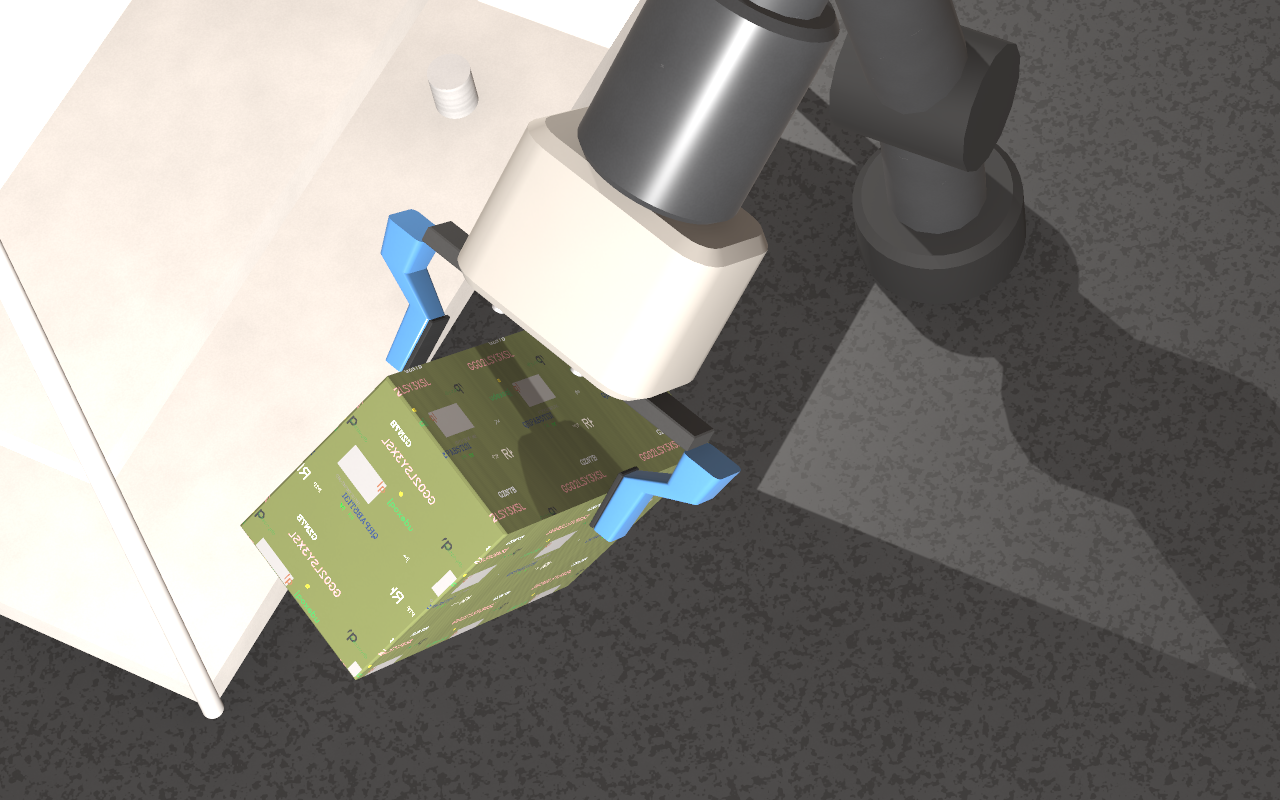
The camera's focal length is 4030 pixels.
<question>Given the box at (x=451, y=499) and the cap at (x=452, y=86), return the one farther from the camera. Reply in plain English.</question>
<answer>Of the box at (x=451, y=499) and the cap at (x=452, y=86), the one sitting further away is the cap.</answer>
<question>Compute the norm of the vector from the point at (x=405, y=123) to the box at (x=451, y=499). Reply in plain English.</question>
<answer>The straight-line distance between the point at (x=405, y=123) and the box at (x=451, y=499) is 51 cm.</answer>
<question>Measured from the camera, is the point at (x=675, y=488) farther than the point at (x=405, y=123)?</question>
<answer>no</answer>
<question>Between the point at (x=75, y=614) and the cap at (x=452, y=86), what's the distance? Reply in plain English.</question>
<answer>Measured point to point, the point at (x=75, y=614) and the cap at (x=452, y=86) are 28 cm apart.</answer>
